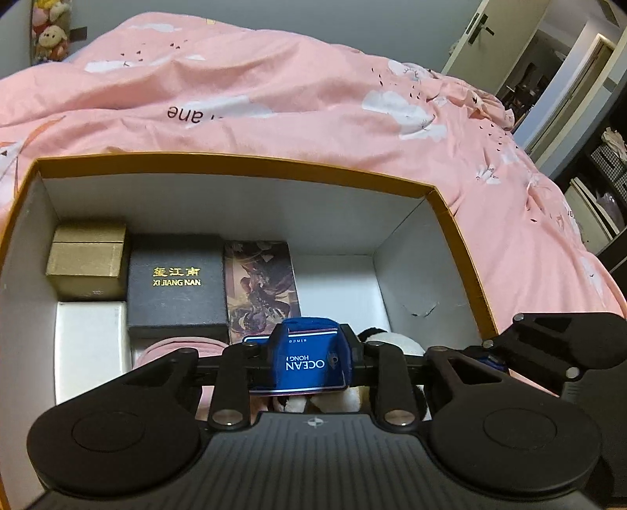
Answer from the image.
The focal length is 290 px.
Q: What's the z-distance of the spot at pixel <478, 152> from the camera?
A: 25.2 in
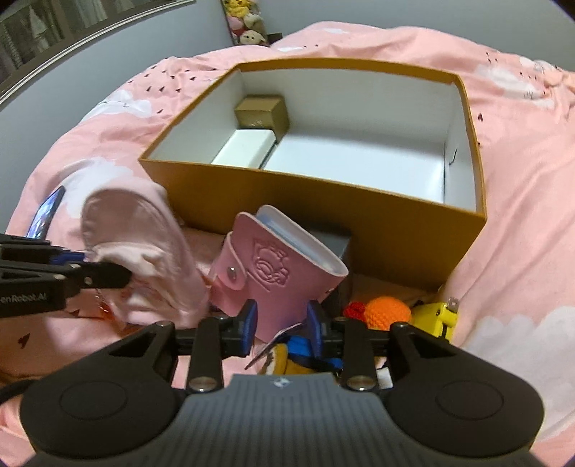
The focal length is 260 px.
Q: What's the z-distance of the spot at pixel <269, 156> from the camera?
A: 14.3 in
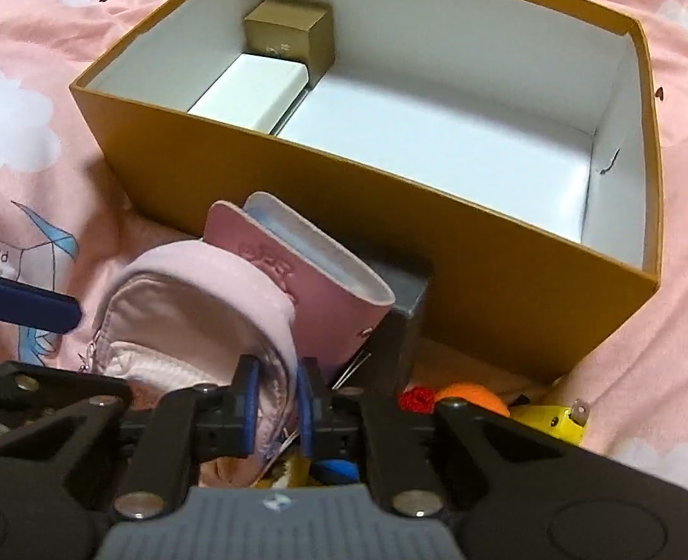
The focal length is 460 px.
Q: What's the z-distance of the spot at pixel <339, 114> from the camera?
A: 13.9 in
